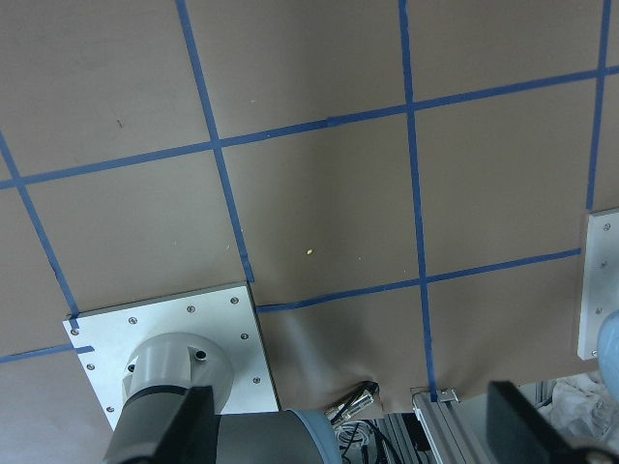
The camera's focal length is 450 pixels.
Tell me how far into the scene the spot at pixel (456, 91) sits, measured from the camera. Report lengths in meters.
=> about 0.545 meters
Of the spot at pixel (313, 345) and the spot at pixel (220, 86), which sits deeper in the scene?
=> the spot at pixel (313, 345)
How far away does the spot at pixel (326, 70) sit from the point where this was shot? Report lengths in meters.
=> about 0.520 meters
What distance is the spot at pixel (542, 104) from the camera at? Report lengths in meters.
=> about 0.563 meters
